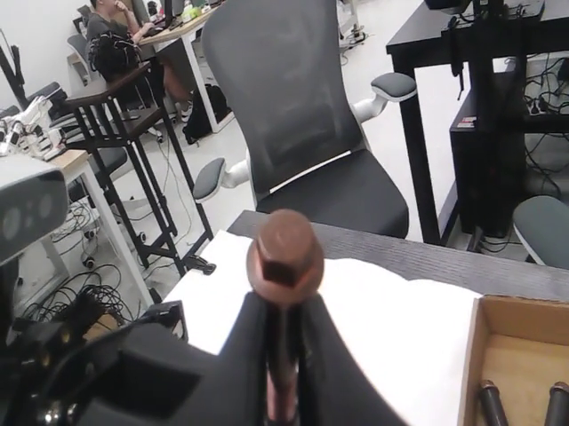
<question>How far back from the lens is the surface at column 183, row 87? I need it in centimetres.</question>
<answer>372.3cm</answer>
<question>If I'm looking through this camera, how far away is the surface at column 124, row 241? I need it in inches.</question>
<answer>70.1in</answer>
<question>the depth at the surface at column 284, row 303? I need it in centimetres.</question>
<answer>10.7cm</answer>
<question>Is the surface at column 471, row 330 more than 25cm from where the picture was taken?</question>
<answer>yes</answer>
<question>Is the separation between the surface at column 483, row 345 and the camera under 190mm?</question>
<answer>no</answer>
